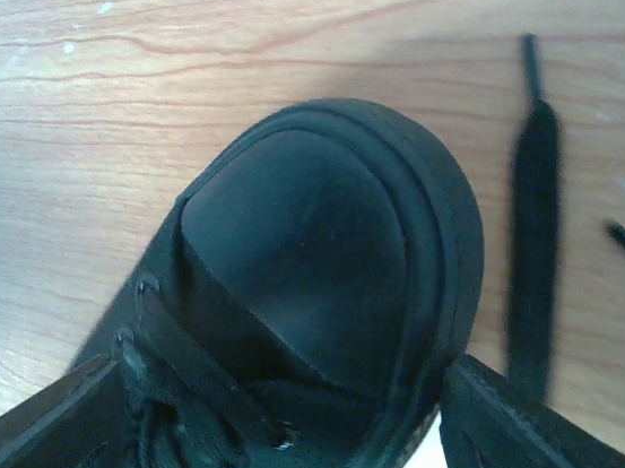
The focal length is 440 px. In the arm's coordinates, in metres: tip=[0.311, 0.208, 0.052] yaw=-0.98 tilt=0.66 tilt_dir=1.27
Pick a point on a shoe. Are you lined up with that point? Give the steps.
Shoe: pixel (288, 323)
Where the gripper would land if lowered straight down: (294, 371)
Gap right in the image ≈ -0.001 m
Gap up in the image ≈ 0.011 m
Image right, in the arm's axes = (cos(yaw), sin(yaw)) = (cos(-0.98), sin(-0.98)) = (0.557, -0.830)
Image up, in the arm's axes = (-sin(yaw), cos(yaw)) = (0.830, 0.557)
Move = gap right × image right + gap up × image up = -0.001 × (0.557, -0.830) + 0.011 × (0.830, 0.557) = (0.009, 0.007) m
Target = tip + move = (0.311, 0.208) + (0.009, 0.007) = (0.320, 0.215) m
Distance to move = √(0.009² + 0.007²) = 0.011 m
Lined up (within 0.02 m)? 0.011 < 0.02, so yes
